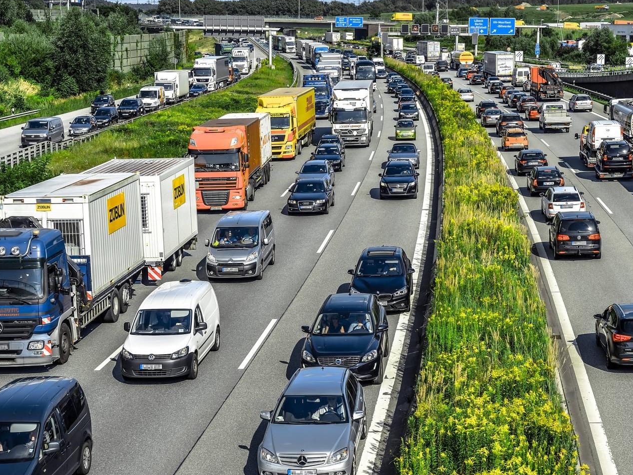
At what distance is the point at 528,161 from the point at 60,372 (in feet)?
106

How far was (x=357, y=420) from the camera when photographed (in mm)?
17045

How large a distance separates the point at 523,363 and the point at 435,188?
2876 centimetres

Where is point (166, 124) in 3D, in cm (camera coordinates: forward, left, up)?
(6344, 994, 748)

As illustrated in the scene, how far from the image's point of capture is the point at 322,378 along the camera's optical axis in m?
17.7

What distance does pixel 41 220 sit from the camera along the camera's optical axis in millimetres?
24113

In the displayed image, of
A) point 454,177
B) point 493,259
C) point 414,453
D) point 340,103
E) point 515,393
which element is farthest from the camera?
point 340,103

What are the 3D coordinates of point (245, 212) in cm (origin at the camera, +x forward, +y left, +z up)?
(3266, 245, 85)

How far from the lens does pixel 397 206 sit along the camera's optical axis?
4233cm

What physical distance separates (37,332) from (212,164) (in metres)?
20.1

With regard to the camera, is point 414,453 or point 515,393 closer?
point 414,453

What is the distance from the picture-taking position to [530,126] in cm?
7303

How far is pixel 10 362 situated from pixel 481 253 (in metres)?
13.1

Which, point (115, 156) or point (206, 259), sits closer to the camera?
point (206, 259)

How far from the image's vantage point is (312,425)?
16520 millimetres

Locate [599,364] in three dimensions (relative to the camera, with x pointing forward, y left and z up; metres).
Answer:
(22.32, -6.79, -3.05)

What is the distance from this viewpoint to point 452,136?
53.6 m

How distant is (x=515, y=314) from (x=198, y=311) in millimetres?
7409

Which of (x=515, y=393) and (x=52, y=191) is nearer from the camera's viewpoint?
(x=515, y=393)

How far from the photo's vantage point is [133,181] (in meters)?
27.8

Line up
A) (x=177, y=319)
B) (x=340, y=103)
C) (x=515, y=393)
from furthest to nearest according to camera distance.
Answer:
(x=340, y=103)
(x=177, y=319)
(x=515, y=393)

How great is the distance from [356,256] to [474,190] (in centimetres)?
569

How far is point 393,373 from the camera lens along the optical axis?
21.7m
